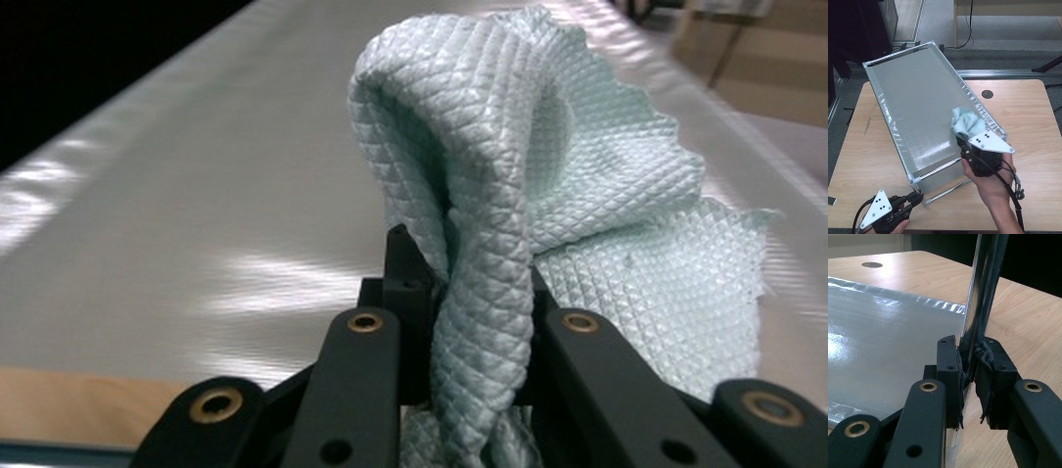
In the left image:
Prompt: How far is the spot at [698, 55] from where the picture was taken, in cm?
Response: 127.4 centimeters

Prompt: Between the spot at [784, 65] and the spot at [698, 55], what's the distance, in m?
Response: 0.210 meters

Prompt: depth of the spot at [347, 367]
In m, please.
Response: 0.062 meters

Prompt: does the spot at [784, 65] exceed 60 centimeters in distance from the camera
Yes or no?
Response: yes

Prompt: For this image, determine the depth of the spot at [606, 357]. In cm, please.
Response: 6.4 centimeters

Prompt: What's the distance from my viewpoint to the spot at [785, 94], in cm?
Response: 121.6 centimeters

